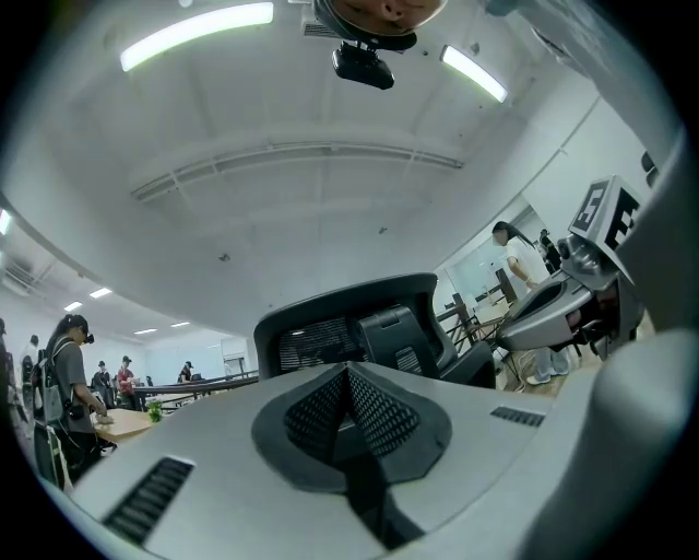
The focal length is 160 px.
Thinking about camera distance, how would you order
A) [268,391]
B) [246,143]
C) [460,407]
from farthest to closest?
1. [246,143]
2. [268,391]
3. [460,407]

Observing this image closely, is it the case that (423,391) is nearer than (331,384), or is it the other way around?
(423,391)

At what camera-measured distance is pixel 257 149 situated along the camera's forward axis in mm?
1464

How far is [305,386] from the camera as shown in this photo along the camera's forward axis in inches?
2.87

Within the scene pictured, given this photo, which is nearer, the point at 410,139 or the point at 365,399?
the point at 365,399

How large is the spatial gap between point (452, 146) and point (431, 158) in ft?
1.534

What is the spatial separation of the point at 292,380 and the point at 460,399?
81 millimetres

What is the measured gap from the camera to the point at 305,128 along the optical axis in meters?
1.469

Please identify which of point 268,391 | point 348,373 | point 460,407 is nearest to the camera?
point 460,407

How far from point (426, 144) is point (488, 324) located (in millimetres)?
2746

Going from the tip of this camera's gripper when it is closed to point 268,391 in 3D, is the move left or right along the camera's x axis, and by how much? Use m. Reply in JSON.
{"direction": "left", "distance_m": 0.048}

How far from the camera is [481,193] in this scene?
8.227 ft

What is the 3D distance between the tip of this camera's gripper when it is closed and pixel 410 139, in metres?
2.973

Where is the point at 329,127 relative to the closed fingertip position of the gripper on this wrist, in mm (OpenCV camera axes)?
(-256, -1865, 1438)

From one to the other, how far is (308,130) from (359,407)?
7.710 ft

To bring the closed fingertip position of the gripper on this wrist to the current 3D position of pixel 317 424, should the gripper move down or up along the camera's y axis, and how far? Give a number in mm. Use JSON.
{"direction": "down", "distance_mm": 24}

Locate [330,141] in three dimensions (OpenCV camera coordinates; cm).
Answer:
(-24.8, -173.6, 171.8)

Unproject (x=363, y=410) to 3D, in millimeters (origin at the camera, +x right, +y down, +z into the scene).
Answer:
(7, 75, 80)

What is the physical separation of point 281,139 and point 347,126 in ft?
2.695

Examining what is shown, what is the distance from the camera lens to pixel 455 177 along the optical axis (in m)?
2.785

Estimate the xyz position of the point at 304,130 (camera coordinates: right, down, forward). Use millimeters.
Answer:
(-531, -1720, 1489)

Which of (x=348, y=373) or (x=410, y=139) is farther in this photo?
(x=410, y=139)

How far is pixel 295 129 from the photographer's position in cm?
144.2

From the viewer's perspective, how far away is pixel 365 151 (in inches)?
79.17

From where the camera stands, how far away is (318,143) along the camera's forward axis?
1.686 m

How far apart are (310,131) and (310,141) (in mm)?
125

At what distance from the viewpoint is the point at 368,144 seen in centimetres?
190.4
